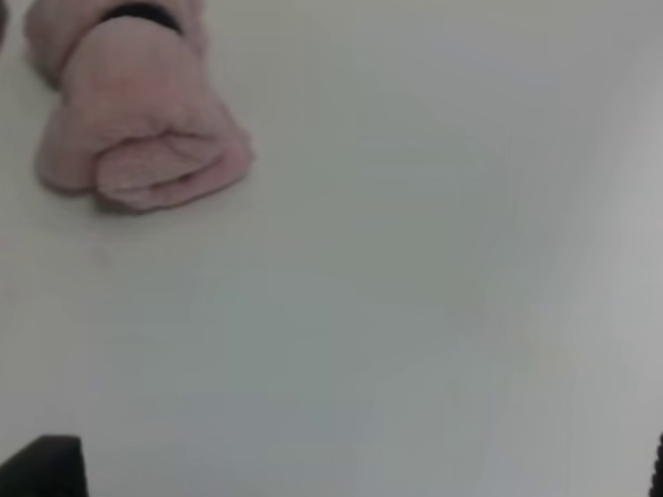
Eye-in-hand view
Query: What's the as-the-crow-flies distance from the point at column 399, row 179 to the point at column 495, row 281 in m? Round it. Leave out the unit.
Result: 0.09
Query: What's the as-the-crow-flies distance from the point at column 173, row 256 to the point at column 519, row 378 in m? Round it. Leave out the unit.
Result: 0.20
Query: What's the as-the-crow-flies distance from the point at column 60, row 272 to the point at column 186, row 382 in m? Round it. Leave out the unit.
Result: 0.10
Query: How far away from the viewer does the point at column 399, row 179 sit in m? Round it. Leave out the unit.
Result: 0.49
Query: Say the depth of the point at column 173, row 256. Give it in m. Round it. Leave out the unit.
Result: 0.46
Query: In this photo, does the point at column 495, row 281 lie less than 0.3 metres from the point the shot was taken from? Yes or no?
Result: no
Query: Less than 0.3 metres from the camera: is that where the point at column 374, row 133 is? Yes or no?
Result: no
